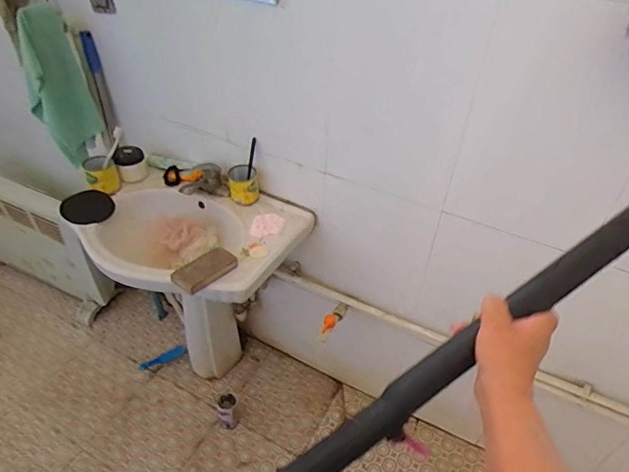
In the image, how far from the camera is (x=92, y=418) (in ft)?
5.257

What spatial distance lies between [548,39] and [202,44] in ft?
3.128

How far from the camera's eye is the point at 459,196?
0.960 m

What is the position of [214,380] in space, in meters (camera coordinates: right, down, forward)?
(-0.391, 0.569, 1.708)

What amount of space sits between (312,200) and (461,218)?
0.404 meters

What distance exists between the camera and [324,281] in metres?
1.347

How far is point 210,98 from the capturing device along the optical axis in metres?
1.376

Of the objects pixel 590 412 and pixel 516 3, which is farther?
pixel 590 412

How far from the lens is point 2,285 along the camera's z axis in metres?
2.053

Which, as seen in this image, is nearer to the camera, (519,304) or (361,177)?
(519,304)

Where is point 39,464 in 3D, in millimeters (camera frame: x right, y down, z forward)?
(-903, 756, 1473)

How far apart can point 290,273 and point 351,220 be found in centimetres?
31.9

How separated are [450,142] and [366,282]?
523 millimetres

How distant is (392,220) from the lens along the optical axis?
3.610 feet

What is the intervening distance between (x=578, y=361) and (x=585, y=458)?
0.351 meters

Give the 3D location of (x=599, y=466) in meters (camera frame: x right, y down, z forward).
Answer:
(0.815, 0.658, 1.177)

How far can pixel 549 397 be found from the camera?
3.594ft

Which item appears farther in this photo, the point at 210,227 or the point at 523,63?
the point at 210,227

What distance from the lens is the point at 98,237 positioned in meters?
1.258

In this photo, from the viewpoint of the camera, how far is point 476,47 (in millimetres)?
751

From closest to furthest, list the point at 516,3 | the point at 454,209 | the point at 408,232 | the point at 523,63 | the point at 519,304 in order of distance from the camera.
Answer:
1. the point at 519,304
2. the point at 516,3
3. the point at 523,63
4. the point at 454,209
5. the point at 408,232

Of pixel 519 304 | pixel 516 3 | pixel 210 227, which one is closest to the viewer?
pixel 519 304

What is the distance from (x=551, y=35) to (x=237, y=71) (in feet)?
3.048
